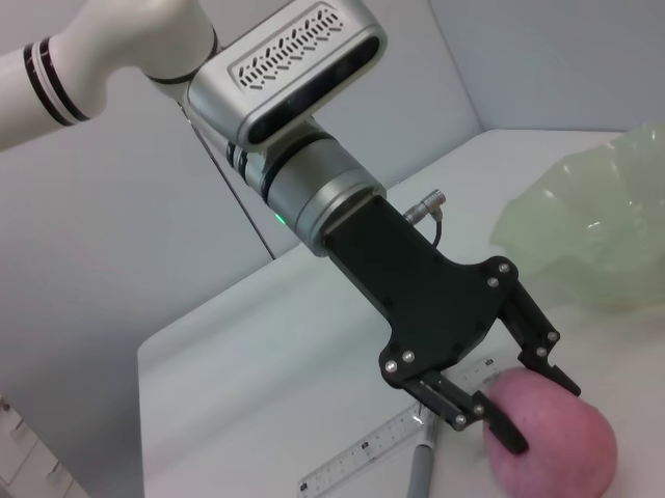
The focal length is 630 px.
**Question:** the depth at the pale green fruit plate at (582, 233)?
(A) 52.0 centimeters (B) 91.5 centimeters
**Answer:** A

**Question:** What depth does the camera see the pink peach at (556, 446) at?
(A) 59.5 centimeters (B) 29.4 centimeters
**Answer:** B

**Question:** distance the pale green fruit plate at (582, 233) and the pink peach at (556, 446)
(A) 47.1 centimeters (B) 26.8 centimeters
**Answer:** B

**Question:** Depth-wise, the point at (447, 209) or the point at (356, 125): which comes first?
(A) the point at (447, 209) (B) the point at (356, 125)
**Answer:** A

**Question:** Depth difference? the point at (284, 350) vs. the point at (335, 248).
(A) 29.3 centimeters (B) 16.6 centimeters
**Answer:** A

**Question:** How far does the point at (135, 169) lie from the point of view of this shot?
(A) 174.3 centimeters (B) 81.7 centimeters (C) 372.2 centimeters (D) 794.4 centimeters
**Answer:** B

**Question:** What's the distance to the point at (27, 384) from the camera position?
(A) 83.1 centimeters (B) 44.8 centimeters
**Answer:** A

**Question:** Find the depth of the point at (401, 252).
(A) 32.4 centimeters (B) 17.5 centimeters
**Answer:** A

